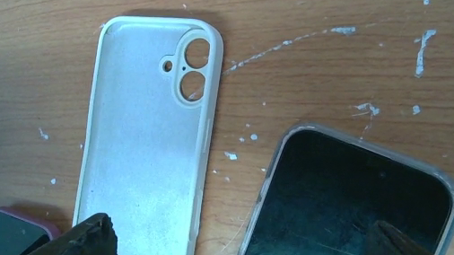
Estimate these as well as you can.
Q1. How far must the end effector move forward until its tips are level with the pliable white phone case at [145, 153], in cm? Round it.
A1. The pliable white phone case at [145, 153]: 9 centimetres.

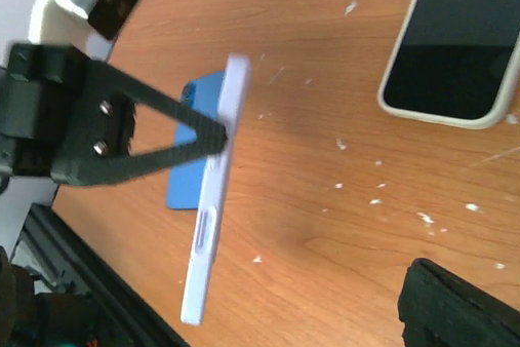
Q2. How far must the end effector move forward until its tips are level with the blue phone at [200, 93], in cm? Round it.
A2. The blue phone at [200, 93]: 34 centimetres.

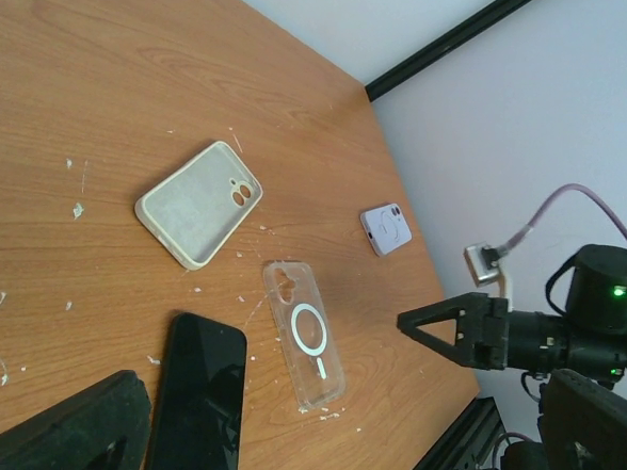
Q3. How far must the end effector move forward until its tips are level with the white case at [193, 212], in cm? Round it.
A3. The white case at [193, 212]: 28 centimetres.

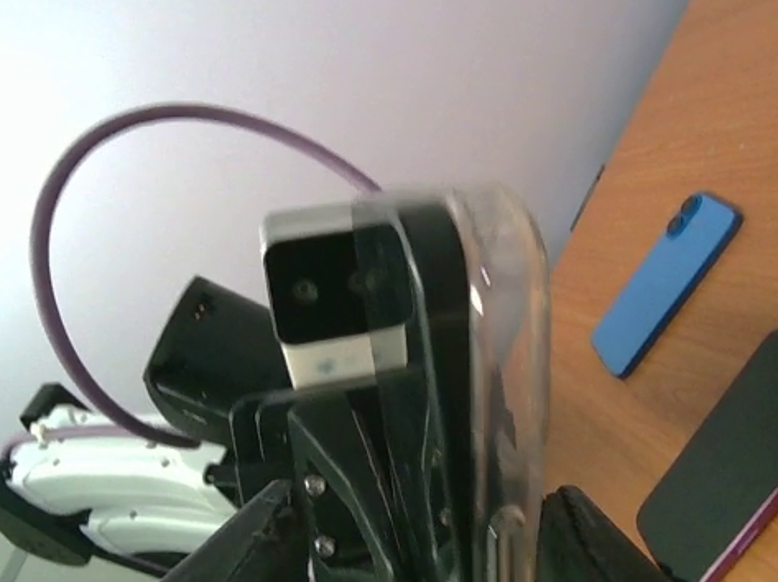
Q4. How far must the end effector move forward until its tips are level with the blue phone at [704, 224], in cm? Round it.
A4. The blue phone at [704, 224]: 36 centimetres.

